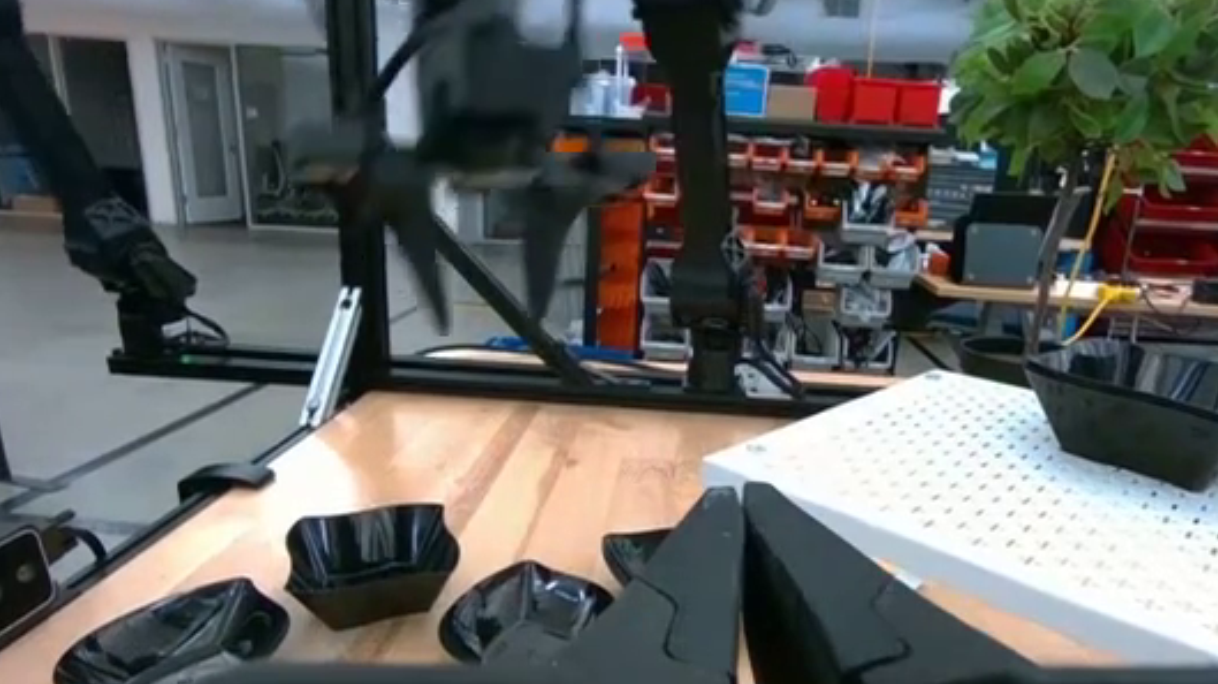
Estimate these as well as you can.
Prompt: Poking the potted plant so it moves away from the image's vertical centre line: left or right side?
Response: Left

Prompt: Is it true that the potted plant is anywhere but the right half of the image?
Response: No

